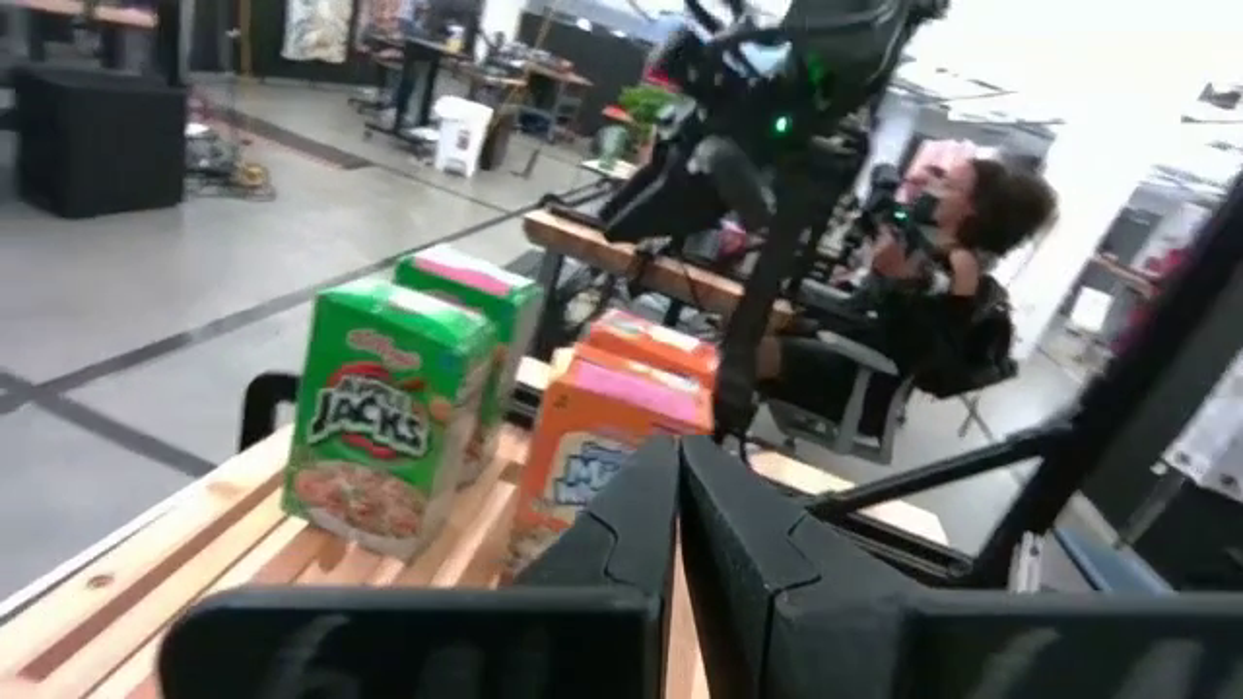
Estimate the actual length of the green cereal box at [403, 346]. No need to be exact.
approx. 5 inches
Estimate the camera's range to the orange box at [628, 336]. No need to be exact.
approx. 13 inches
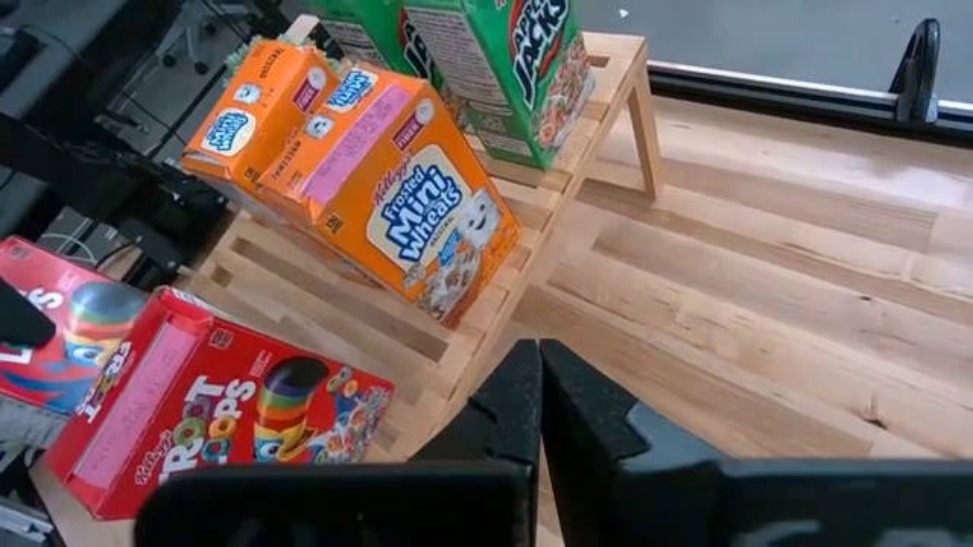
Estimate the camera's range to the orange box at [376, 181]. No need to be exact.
approx. 8 inches
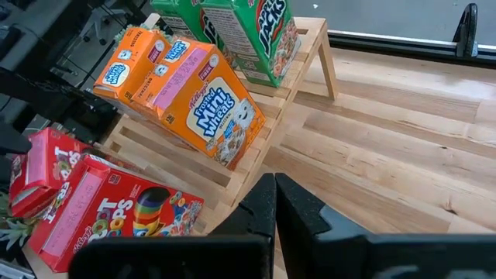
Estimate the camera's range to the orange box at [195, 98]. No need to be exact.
approx. 8 inches
